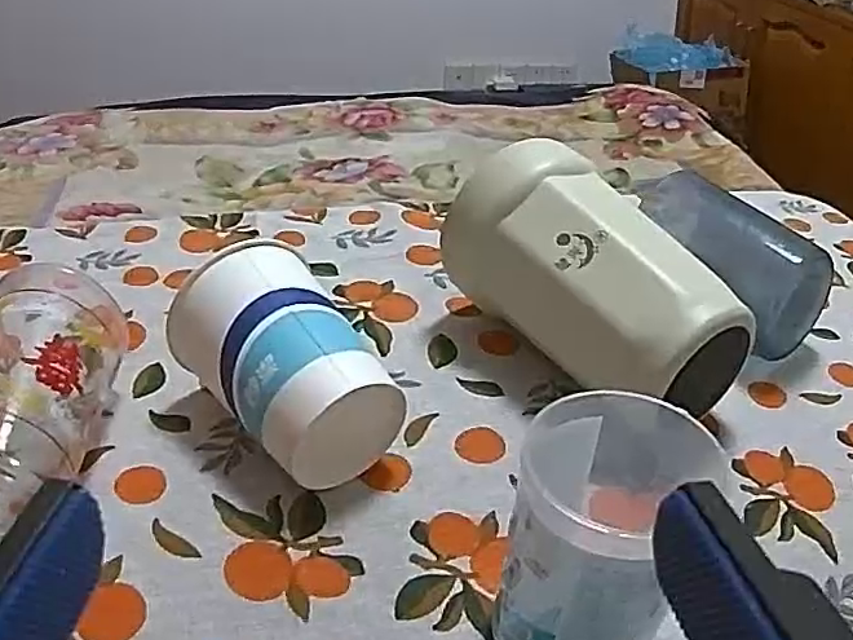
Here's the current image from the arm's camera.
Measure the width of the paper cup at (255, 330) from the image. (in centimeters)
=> 5.4
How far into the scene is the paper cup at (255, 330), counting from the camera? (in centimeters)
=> 29.0
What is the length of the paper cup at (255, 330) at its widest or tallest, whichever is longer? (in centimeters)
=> 10.1
